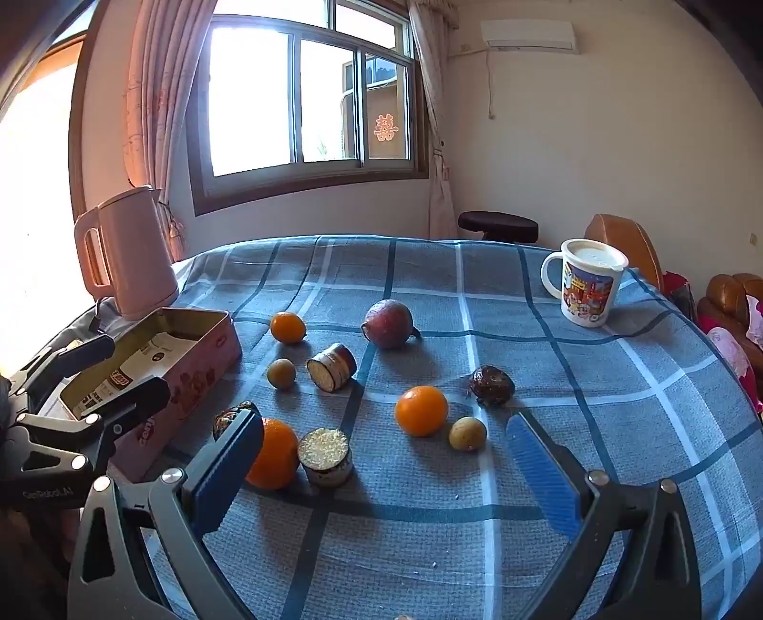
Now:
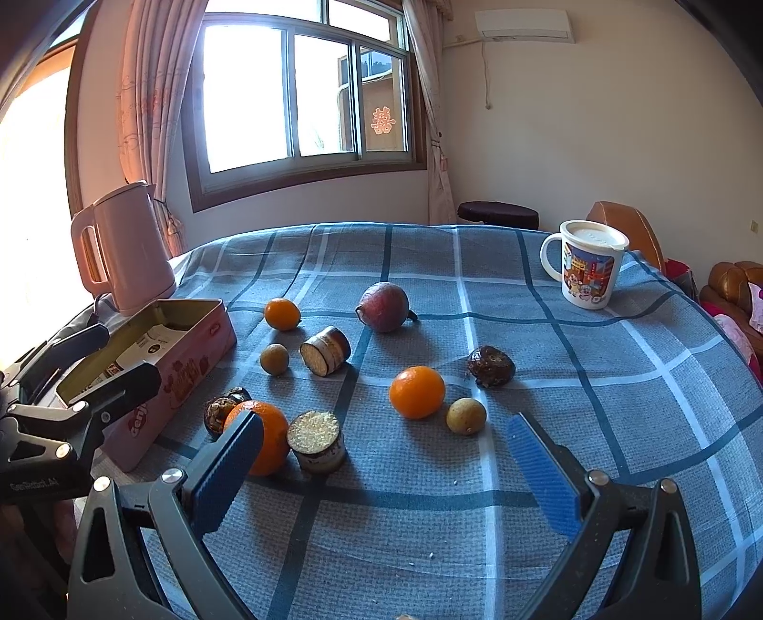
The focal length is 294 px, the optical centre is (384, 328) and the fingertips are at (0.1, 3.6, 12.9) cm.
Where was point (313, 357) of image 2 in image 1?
[319, 373]
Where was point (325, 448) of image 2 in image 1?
[335, 464]
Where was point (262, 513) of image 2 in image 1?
[273, 525]
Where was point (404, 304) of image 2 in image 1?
[408, 322]
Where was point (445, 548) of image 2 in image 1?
[447, 558]
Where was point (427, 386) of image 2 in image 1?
[431, 405]
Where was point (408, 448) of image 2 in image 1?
[412, 464]
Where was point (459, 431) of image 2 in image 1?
[461, 449]
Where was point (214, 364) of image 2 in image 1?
[220, 375]
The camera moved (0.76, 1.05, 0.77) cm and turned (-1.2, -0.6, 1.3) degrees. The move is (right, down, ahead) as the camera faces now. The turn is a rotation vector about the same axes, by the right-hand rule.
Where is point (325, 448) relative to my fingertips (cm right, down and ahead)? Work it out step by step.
Match in image 1: (335, 464)
Lens distortion: small
Without the rotation = (335, 464) rotated by (1.2, 0.6, -1.3) degrees = (342, 457)
Disparity in x = 342 - 325 = 17 px
Pixels from centre = 342 - 384 = -42 px
Depth = (focal length * move right - pixels from centre * move ahead) / disparity = (294 * 0.76 - (-42) * 0.77) / 17 = (223.44 - (-32.34)) / 17 = 255.78 / 17 = 15.0 cm
Right of the camera ~ -3.3 cm
Down from the camera ~ 6.6 cm
From the fingertips = (right, down, depth) - fingertips = (-3.3, 6.6, 15.0) - (0.1, 3.6, 12.9) = (-3.4, 3.0, 2.1) cm
Between the fingers? no
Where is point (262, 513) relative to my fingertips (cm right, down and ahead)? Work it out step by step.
Match in image 1: (273, 525)
Lens distortion: too large to triangulate
Depth ~ 13.9 cm
Right of the camera ~ -7.3 cm
Down from the camera ~ 11.1 cm
From the fingertips = (right, down, depth) - fingertips = (-7.3, 11.1, 13.9) - (0.1, 3.6, 12.9) = (-7.4, 7.5, 1.0) cm
Between the fingers? no
